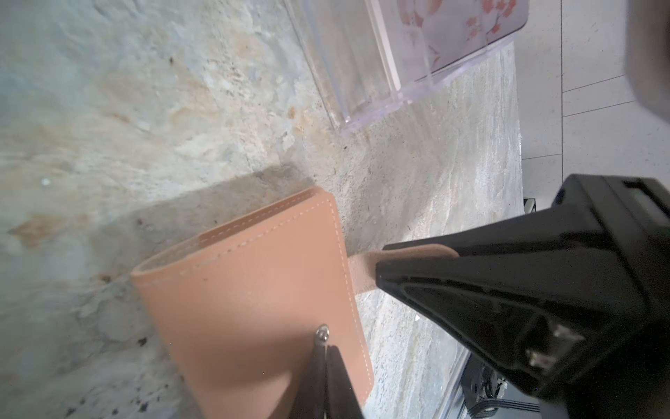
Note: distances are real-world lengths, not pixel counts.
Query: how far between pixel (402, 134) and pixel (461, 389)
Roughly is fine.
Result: My estimate is 26 centimeters.
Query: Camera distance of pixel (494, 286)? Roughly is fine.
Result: I'd say 9 centimeters.
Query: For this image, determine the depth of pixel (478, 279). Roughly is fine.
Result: Around 9 centimeters.
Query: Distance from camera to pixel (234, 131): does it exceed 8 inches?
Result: no
